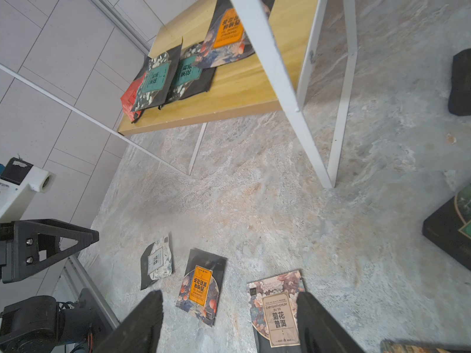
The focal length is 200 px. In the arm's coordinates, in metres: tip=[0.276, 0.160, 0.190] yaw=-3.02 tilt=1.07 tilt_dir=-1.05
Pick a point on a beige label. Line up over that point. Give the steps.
Beige label: at (279, 316)
Where the gripper would land: (319, 300)
Gap right in the image ≈ -0.049 m
Gap up in the image ≈ -0.017 m
Image right, in the arm's axes = (cos(yaw), sin(yaw)) = (cos(-3.02), sin(-3.02)) = (-0.993, -0.121)
Image up, in the arm's axes = (-sin(yaw), cos(yaw)) = (0.121, -0.993)
Move = gap right × image right + gap up × image up = -0.049 × (-0.993, -0.121) + (-0.017) × (0.121, -0.993) = (0.047, 0.023) m
New position = tip + move = (0.276, 0.160) + (0.047, 0.023) = (0.323, 0.183) m
Distance to move = √(0.047² + 0.023²) = 0.052 m
Lined up before the move (within 0.02 m)? 0.052 ≥ 0.02, so no
